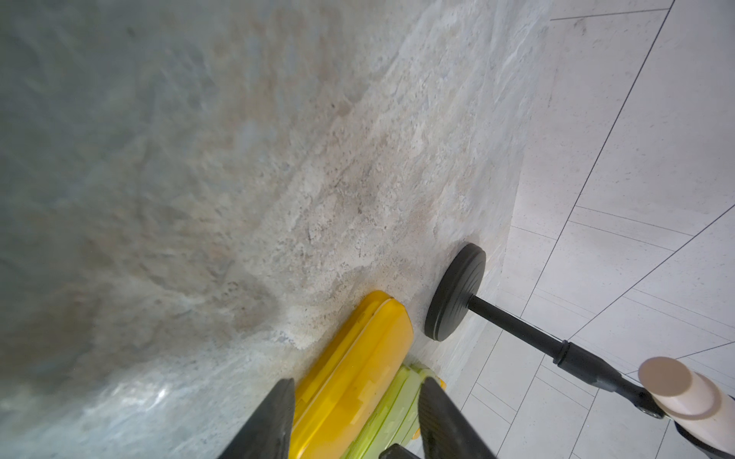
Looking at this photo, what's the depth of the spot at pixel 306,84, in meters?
approximately 0.077 meters

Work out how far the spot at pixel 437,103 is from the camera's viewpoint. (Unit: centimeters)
approximately 13.4 centimeters

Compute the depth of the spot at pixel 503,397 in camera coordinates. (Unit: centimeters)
approximately 73.8 centimeters

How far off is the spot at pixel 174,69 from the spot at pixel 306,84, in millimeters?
approximately 34 millimeters

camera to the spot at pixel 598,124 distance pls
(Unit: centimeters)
approximately 27.9 centimeters

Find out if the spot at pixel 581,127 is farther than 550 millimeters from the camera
no

